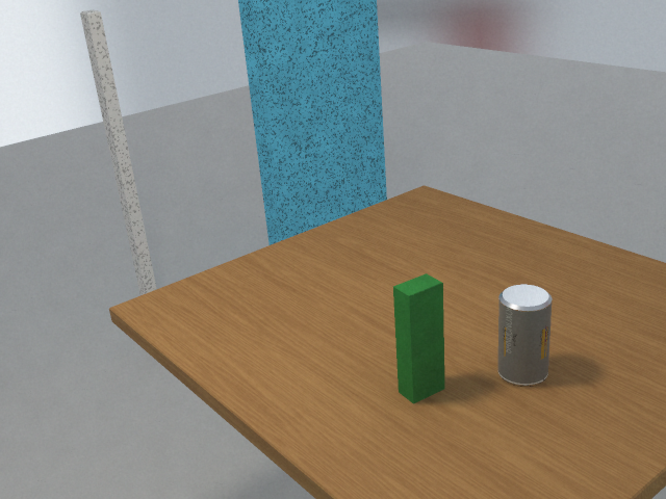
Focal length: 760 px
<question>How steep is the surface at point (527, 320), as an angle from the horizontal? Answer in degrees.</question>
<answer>90 deg</answer>
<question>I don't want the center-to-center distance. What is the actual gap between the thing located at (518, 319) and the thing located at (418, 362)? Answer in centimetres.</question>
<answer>8 centimetres</answer>
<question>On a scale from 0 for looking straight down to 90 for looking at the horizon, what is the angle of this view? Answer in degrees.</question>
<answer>65 deg</answer>
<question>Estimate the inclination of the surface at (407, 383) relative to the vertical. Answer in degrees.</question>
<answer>0 deg</answer>
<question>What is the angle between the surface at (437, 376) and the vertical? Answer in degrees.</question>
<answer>0 deg</answer>
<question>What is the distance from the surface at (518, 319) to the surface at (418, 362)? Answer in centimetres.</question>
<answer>14 centimetres</answer>
